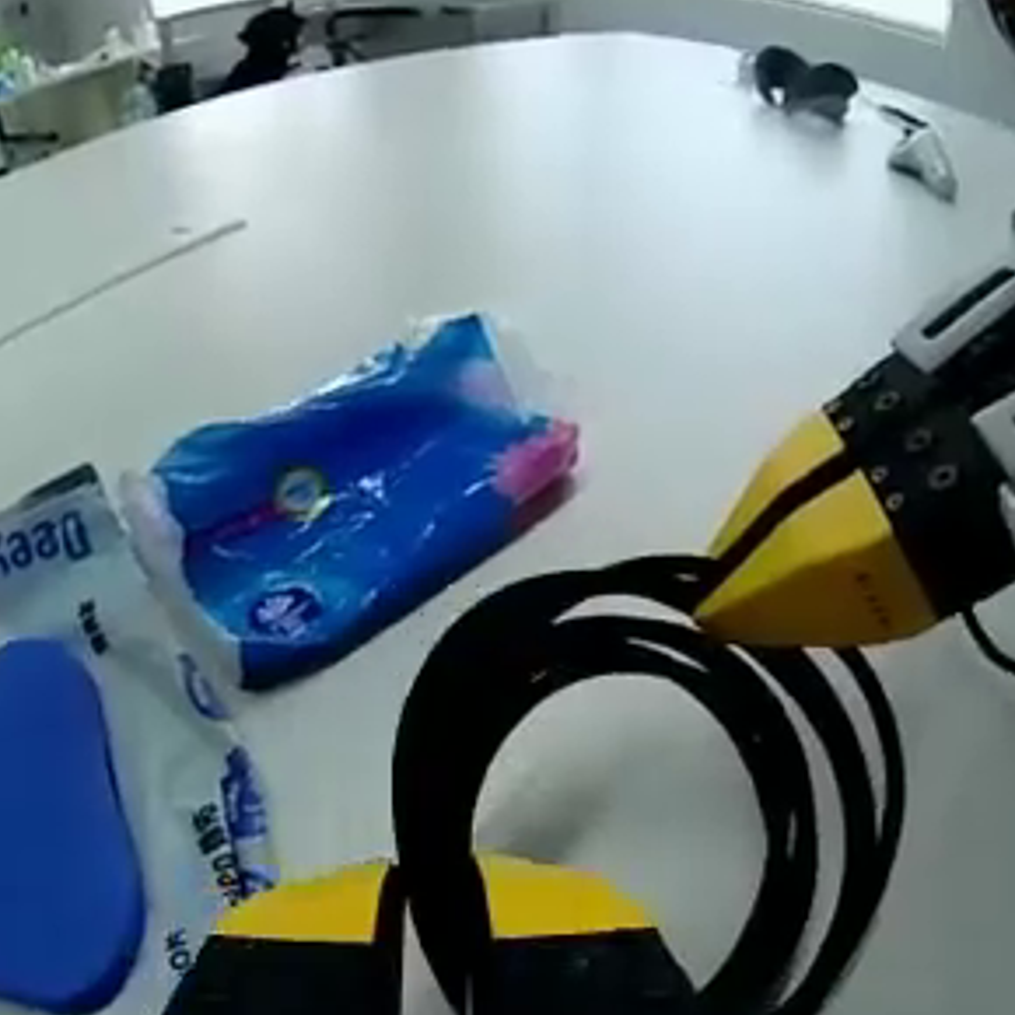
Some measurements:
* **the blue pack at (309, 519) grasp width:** 7.4 cm.
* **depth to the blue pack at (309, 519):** 22.7 cm.
